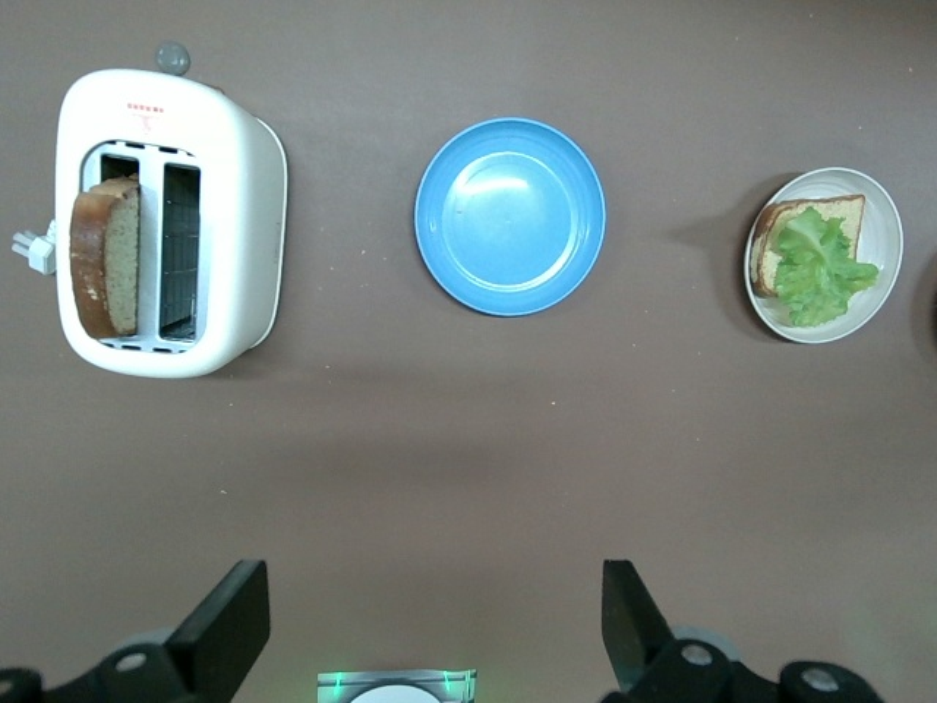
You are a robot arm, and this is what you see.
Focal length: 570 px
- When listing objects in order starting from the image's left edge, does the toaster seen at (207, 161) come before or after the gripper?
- before
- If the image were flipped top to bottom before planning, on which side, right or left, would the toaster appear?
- left
